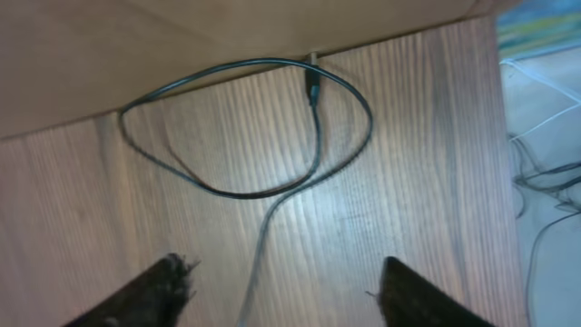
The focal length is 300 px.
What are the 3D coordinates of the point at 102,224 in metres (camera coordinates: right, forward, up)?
(-0.238, 0.375, -0.081)

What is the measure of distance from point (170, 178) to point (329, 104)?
0.198 m

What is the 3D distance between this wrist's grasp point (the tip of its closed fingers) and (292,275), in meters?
0.243

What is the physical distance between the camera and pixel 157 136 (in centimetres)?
33.2

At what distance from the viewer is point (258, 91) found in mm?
295

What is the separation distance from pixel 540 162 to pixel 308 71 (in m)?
0.217

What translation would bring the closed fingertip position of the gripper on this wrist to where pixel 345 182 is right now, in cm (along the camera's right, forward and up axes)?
(5.6, 19.4, 1.5)

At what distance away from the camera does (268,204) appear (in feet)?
1.028

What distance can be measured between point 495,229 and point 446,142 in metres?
0.090

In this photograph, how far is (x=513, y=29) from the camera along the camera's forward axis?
0.236 m

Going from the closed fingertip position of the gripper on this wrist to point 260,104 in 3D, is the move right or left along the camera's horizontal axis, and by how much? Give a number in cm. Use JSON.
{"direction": "left", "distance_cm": 2.8}

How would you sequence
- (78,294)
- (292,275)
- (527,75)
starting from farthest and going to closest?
(78,294), (292,275), (527,75)

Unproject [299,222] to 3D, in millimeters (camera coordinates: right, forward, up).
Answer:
(11, 308, -64)

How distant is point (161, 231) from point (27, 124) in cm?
18.4

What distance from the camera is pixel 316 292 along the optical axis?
1.041 ft

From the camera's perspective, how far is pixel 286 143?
297 mm

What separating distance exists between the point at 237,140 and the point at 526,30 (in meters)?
0.270

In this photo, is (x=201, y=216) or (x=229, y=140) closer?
(x=229, y=140)

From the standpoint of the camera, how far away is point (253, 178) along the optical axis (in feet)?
1.025

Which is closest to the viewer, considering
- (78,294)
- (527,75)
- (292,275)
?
(527,75)

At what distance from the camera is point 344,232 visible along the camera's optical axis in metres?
0.298

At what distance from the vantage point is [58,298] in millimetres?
419

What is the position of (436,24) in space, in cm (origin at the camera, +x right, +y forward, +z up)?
(11.9, 23.6, 11.1)

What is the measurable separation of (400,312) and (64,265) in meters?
0.480

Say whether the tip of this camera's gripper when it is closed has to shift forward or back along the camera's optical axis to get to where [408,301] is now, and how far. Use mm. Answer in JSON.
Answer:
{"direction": "back", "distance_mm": 18}

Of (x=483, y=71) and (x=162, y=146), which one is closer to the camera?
(x=483, y=71)

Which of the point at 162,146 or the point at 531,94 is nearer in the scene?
the point at 531,94
